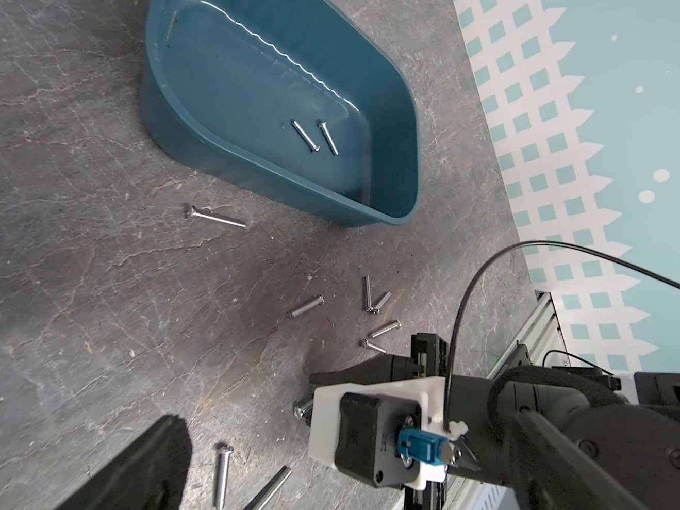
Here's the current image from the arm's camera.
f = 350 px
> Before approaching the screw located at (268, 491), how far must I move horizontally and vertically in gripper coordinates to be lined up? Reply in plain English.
In the gripper's own frame, pointing the fingers straight at the screw located at (268, 491) calls for a shift of 51 mm left and 162 mm down.
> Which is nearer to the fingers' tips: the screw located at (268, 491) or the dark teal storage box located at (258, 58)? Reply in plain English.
Of the screw located at (268, 491) and the dark teal storage box located at (258, 58), the one with less distance to the fingertips is the screw.
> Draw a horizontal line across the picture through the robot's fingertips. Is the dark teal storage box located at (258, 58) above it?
Yes.
